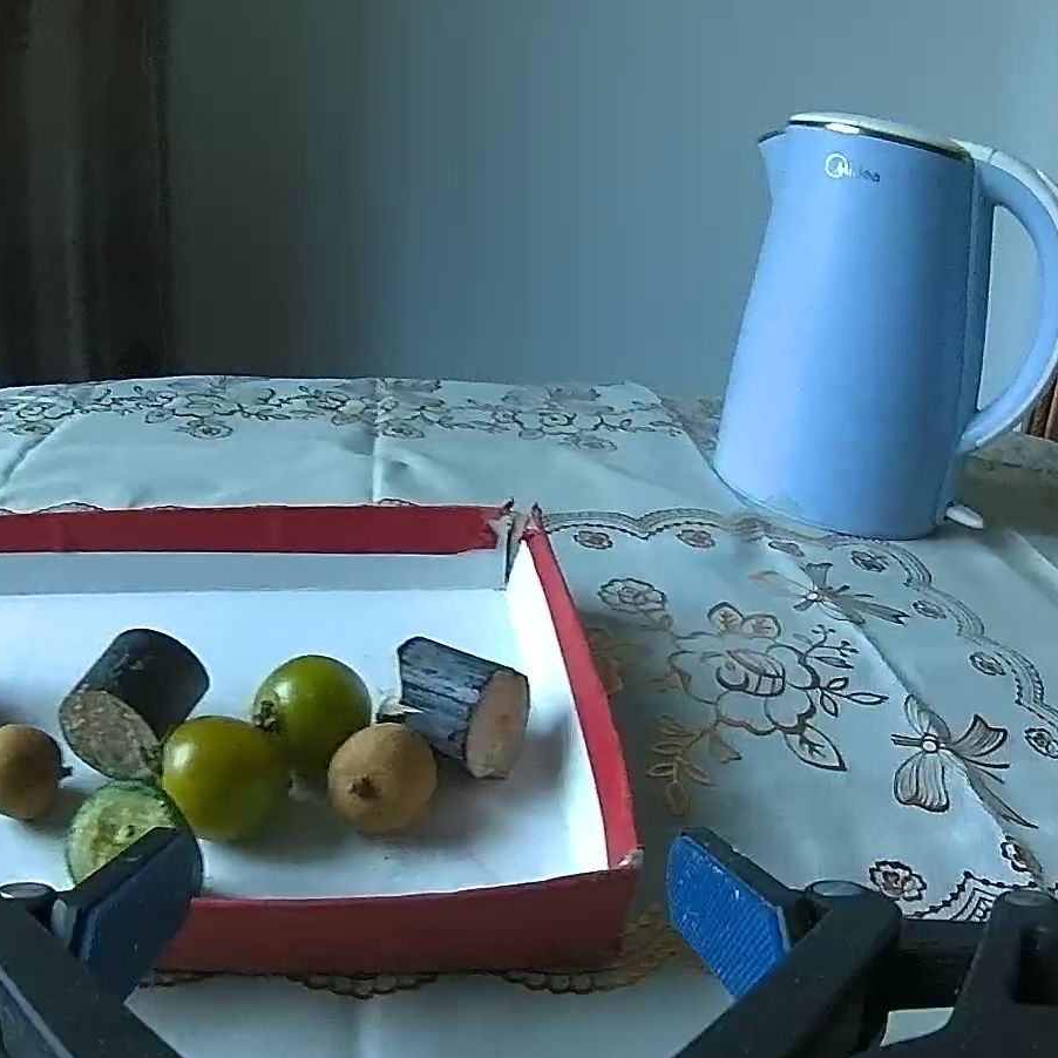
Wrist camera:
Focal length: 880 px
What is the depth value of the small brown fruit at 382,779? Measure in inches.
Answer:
Roughly 8.8 inches.
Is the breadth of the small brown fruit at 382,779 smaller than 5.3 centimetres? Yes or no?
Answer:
Yes.
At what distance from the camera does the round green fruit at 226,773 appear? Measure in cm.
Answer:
Roughly 21.8 centimetres.
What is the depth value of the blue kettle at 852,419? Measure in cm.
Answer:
I'd say 42.2 centimetres.
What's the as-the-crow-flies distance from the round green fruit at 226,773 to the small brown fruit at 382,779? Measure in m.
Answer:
0.040 metres
